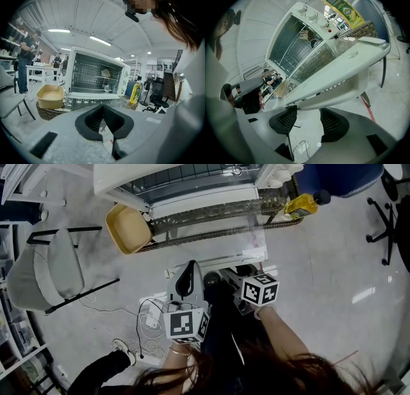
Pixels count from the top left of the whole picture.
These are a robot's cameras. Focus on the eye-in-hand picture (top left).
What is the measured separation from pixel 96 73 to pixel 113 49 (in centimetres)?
368.9

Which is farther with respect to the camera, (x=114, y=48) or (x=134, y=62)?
(x=114, y=48)

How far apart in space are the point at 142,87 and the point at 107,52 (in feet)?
13.95

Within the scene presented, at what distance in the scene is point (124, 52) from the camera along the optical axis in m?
3.10

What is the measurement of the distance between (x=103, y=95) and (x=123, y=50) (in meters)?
3.93

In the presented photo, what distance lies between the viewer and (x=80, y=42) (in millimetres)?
2878

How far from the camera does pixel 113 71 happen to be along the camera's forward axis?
430 mm

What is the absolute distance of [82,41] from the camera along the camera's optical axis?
271.8 cm

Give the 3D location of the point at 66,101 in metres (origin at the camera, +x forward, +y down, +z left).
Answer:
(0.199, 0.110, 0.185)

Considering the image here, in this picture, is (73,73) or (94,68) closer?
(73,73)

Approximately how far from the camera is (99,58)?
258 mm

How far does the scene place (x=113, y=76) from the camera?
1.399 feet

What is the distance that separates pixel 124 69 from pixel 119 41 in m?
3.01

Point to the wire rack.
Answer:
[99, 76]

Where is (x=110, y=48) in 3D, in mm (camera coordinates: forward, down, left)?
(3257, -2428, -584)

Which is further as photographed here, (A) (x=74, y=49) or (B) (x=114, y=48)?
(B) (x=114, y=48)

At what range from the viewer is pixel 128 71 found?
12.98 inches

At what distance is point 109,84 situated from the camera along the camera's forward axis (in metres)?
0.47
